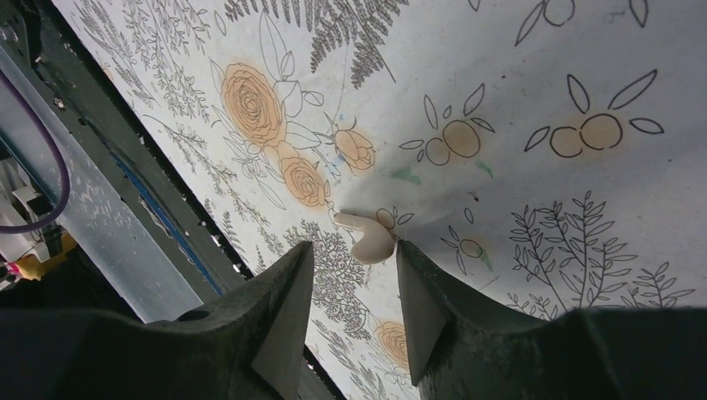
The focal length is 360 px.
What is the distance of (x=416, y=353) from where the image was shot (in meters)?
0.102

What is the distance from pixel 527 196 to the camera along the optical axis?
0.361ft

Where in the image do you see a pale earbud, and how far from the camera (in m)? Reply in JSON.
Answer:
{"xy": [367, 237], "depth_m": 0.154}

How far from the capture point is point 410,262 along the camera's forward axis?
0.379 feet

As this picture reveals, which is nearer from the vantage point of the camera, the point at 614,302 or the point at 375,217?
the point at 614,302

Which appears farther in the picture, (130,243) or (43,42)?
(130,243)

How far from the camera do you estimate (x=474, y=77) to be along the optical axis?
101mm

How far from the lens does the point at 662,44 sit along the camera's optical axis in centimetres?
7.5

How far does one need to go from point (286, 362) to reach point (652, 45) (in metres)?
0.111

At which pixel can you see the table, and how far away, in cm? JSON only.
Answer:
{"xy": [517, 50], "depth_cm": 9.1}

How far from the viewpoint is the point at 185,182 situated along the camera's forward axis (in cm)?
24.7

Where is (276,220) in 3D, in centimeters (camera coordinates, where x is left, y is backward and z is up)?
(4.5, -20.4, -0.9)

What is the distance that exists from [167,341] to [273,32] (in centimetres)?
12.3

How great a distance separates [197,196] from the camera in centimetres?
24.8

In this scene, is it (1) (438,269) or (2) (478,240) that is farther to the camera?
(2) (478,240)

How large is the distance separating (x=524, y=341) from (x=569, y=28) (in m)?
0.076

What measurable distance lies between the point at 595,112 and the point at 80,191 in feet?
1.710

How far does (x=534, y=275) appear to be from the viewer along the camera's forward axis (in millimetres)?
123

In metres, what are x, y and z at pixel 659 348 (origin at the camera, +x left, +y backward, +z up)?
(-0.026, -0.031, -0.013)
